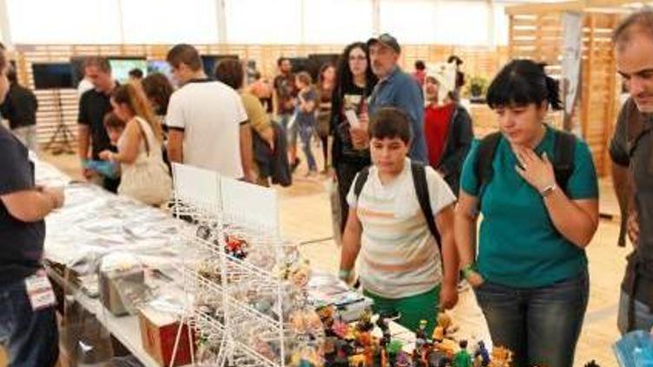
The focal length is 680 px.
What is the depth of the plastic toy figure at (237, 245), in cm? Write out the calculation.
Edges: (236, 235), (236, 258)
Real span ≈ 6.1 cm
Span in the image = 258 − 235 = 23 px
Distance = focal length × real span ÷ span in the image = 680 × 6.1 ÷ 23 = 180.3 cm
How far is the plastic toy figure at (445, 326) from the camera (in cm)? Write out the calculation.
Edges: (446, 312), (437, 341)
Real span ≈ 8.0 cm
Span in the image = √((446 − 437)² + (341 − 312)²) = 30 px
Distance = focal length × real span ÷ span in the image = 680 × 8.0 ÷ 30 = 181.3 cm
